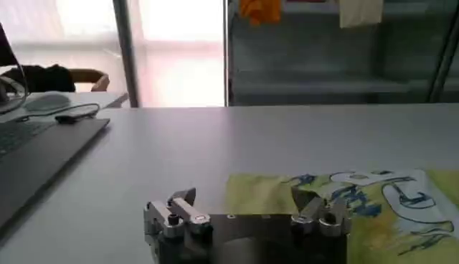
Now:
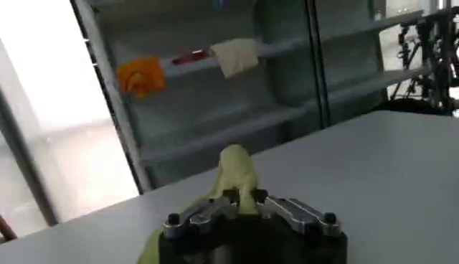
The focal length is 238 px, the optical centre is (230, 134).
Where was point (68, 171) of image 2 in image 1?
[157, 80]
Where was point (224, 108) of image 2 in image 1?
[316, 64]
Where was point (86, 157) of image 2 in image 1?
[175, 73]
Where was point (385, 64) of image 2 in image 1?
out of view
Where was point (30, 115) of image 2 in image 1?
[141, 20]
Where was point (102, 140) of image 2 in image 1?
[192, 62]
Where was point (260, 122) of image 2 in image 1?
[355, 86]
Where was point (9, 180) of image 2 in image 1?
[113, 74]
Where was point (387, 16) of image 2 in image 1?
out of view
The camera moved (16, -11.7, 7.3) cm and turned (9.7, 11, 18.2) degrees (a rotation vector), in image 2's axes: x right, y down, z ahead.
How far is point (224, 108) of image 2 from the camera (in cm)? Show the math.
Same point in image 1: (316, 64)
Lens distortion: small
Corrected for the turn = (316, 64) rotated by (-9.7, -11, -18.2) degrees = (248, 93)
Parallax in x = 248 - 224 = 24 px
Pixels from centre = 248 - 230 = 18 px
Depth = (focal length * move right - pixels from centre * move ahead) / parallax = (238 * 16 - 18 * 7.3) / 24 = (3808 - 131.4) / 24 = 3676.6 / 24 = 153.2 cm
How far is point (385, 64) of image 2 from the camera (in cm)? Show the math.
Same point in image 1: out of view, so can't triangulate
Depth by eye ≈ 185.5 cm
